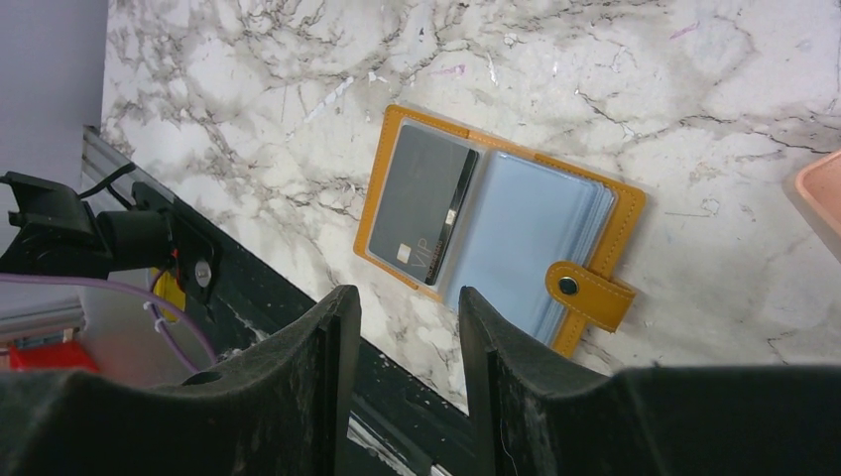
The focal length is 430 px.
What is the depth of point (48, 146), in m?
0.598
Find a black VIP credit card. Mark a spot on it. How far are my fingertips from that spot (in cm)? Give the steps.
Where the fingertips would meet: at (407, 295), depth ≈ 14.9 cm
Black VIP credit card: at (433, 163), depth ≈ 25.0 cm
Ahead = object depth - fingertip depth = 25.0 - 14.9 = 10.1 cm
Right of the fingertips ≈ 1.2 cm
Down from the fingertips ≈ -6.4 cm
Straight-line distance = √(ahead² + right² + down²) = √(10.1² + 1.2² + (-6.4)²) = 12.0 cm
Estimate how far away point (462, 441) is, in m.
0.269
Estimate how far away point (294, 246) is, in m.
0.354
